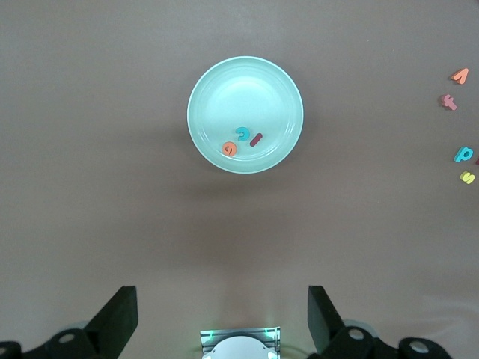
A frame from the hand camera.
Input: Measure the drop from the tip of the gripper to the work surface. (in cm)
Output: 39 cm.
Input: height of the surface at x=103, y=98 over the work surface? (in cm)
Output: 0 cm.
